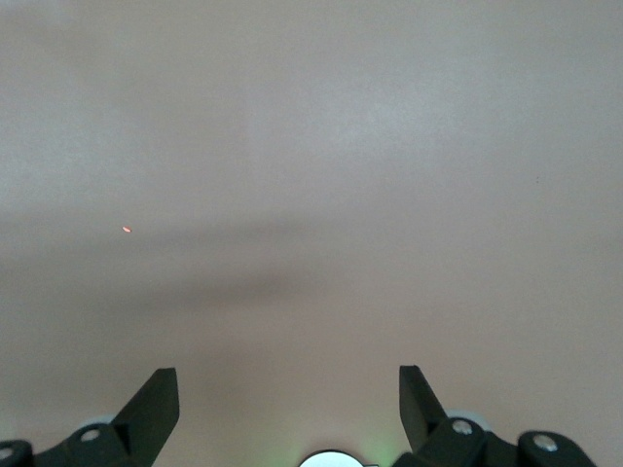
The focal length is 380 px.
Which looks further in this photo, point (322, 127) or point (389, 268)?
point (389, 268)

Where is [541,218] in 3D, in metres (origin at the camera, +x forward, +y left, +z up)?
(0.636, -0.387, 0.028)

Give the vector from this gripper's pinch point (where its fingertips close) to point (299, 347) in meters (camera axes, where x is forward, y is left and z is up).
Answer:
(0.531, 0.016, -0.149)

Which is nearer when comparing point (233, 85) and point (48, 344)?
point (233, 85)

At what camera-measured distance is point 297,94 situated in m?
0.61

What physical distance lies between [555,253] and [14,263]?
96.7cm

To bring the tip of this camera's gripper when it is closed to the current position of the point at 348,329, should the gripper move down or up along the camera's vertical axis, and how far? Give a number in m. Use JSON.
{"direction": "down", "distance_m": 0.112}

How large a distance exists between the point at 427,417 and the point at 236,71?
611 millimetres

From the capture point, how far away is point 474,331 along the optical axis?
67.8 centimetres

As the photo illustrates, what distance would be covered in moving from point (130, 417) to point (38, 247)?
0.72 metres

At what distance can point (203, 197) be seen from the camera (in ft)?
2.13

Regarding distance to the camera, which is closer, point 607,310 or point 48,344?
point 607,310

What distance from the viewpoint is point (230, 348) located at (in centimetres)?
70.0

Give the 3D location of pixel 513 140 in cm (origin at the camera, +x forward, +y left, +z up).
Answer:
(61.3, -32.7, 15.5)

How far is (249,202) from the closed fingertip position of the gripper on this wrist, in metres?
0.51

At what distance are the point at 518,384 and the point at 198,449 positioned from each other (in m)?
0.63

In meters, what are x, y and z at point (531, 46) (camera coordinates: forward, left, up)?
(0.586, -0.342, 0.297)

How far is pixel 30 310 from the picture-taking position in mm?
698

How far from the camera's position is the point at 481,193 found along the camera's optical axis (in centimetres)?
63.1

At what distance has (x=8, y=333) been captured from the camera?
0.71 meters

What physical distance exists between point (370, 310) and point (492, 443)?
0.58 metres

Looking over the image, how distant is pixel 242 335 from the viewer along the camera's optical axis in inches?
27.32

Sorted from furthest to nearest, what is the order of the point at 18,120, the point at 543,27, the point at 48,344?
the point at 48,344 → the point at 18,120 → the point at 543,27

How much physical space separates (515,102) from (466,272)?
0.955ft

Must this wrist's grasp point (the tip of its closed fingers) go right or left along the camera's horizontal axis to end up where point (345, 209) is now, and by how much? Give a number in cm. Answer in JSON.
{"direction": "right", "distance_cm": 6.4}

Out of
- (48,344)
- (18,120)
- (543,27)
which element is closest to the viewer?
(543,27)

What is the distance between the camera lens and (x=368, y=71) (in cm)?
60.1
